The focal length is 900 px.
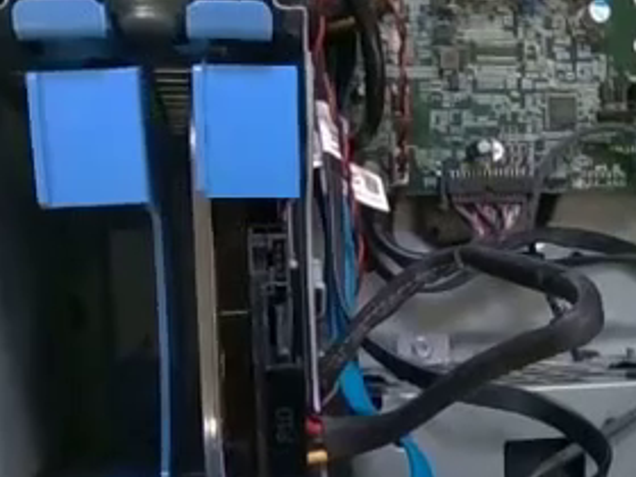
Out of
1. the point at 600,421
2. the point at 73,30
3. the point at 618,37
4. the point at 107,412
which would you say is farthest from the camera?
the point at 618,37

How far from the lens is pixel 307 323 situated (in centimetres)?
18.9

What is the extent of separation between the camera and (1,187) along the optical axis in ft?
0.695

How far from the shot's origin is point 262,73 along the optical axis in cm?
18.4

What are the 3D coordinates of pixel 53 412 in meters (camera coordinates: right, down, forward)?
(-0.077, 0.051, 0.261)

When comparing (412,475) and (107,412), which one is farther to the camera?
(107,412)

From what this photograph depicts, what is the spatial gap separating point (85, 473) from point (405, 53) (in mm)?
179

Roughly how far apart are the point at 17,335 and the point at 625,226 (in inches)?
9.07

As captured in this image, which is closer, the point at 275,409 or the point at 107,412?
the point at 275,409

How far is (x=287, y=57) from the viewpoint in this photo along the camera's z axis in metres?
0.190

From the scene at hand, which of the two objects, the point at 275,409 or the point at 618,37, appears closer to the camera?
the point at 275,409

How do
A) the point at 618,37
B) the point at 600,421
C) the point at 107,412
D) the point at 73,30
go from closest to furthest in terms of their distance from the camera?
the point at 73,30, the point at 600,421, the point at 107,412, the point at 618,37

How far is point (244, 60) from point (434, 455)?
0.386 feet

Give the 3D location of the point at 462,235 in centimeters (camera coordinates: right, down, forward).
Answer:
(5.2, -0.1, 32.6)

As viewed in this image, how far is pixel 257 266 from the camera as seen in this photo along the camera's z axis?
0.186 meters

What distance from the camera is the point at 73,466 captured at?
0.872 ft

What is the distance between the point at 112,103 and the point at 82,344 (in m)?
0.153

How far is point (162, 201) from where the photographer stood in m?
0.196

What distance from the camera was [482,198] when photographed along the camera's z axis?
324 mm

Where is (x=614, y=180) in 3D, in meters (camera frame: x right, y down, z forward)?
(0.110, -0.021, 0.336)

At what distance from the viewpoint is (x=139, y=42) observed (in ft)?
0.634

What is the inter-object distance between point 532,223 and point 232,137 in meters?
0.172
